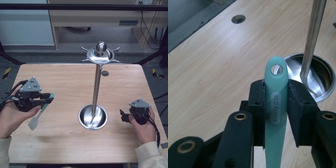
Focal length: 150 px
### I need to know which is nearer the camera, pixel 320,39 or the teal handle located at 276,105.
the teal handle located at 276,105

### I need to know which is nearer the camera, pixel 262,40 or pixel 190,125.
pixel 190,125

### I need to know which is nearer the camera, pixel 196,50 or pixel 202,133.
pixel 202,133

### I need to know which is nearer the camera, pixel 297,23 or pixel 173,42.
pixel 297,23

